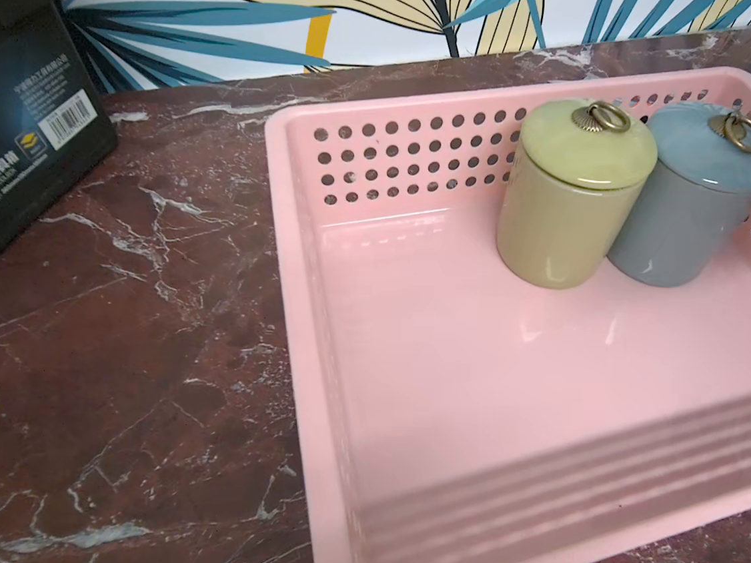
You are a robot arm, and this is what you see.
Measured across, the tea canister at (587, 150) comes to 7.2 cm.
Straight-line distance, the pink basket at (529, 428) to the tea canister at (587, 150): 14.8 cm.
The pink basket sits 25.8 cm from the camera.
